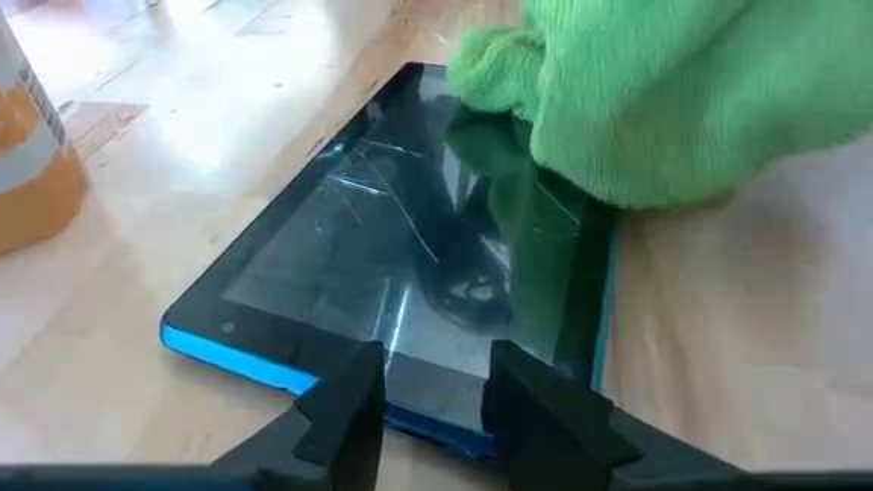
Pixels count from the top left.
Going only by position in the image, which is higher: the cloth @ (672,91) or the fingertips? The cloth @ (672,91).
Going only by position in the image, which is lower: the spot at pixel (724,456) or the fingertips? The spot at pixel (724,456).
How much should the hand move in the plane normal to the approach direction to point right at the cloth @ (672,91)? 73 millimeters to the right / 58 millimeters up.
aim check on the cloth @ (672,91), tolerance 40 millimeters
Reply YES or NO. NO.
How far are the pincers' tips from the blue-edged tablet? 54 millimeters.
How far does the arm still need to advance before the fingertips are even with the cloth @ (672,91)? 59 millimeters.
